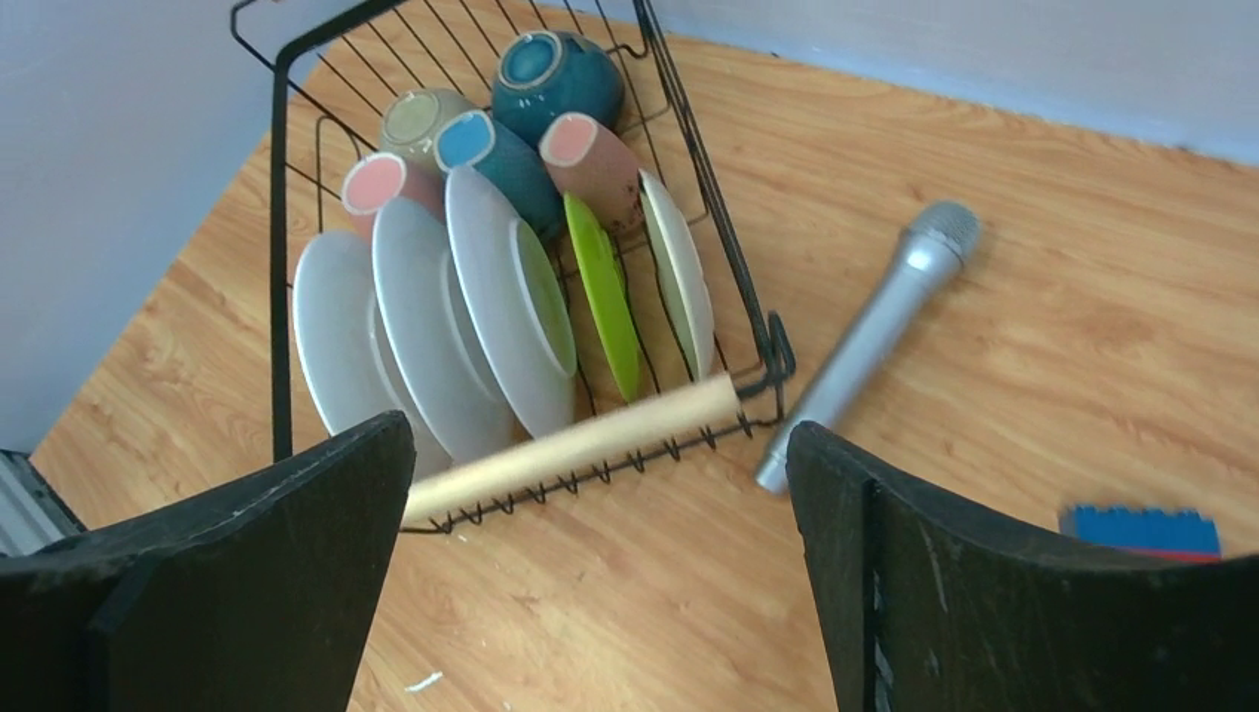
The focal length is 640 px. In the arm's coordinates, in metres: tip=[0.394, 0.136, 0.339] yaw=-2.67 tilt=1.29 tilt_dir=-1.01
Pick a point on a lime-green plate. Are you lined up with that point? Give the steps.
Lime-green plate: at (591, 245)
Where the gripper would land, going straight down: (747, 554)
Offset right in the image ≈ -0.068 m
Offset up in the image ≈ 0.172 m
Image right, in the arm's axes = (cos(yaw), sin(yaw)) = (cos(-2.67), sin(-2.67)) = (-0.891, -0.454)
Image up, in the arm's axes = (-sin(yaw), cos(yaw)) = (0.454, -0.891)
Move = offset right × image right + offset up × image up = -0.068 × (-0.891, -0.454) + 0.172 × (0.454, -0.891) = (0.139, -0.122) m
Target = tip + move = (0.394, 0.136) + (0.139, -0.122) = (0.533, 0.014) m
Distance to move = √(0.139² + (-0.122)²) = 0.185 m
Lined up (within 0.02 m)? 0.185 ≥ 0.02, so no
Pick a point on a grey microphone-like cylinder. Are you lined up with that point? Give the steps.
Grey microphone-like cylinder: at (937, 244)
Where the gripper would land, going straight down: (747, 554)
Offset right in the image ≈ 0.145 m
Offset up in the image ≈ 0.189 m
Image right, in the arm's axes = (cos(yaw), sin(yaw)) = (cos(-2.67), sin(-2.67)) = (-0.891, -0.454)
Image up, in the arm's axes = (-sin(yaw), cos(yaw)) = (0.454, -0.891)
Move = offset right × image right + offset up × image up = 0.145 × (-0.891, -0.454) + 0.189 × (0.454, -0.891) = (-0.043, -0.234) m
Target = tip + move = (0.394, 0.136) + (-0.043, -0.234) = (0.351, -0.098) m
Distance to move = √((-0.043)² + (-0.234)²) = 0.238 m
Lined up (within 0.02 m)? 0.238 ≥ 0.02, so no
